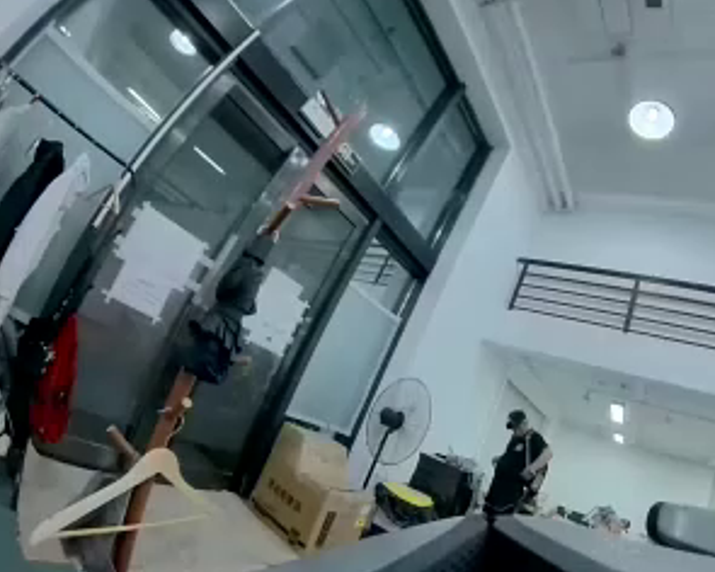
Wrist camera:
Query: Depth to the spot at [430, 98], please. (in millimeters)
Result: 3572
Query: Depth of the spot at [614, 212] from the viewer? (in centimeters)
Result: 411.1
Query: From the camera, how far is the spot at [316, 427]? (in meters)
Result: 3.063
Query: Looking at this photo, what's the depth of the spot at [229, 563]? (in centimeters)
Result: 156.0
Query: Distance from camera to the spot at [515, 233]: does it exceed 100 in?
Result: Yep
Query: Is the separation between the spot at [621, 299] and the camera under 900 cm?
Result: Yep
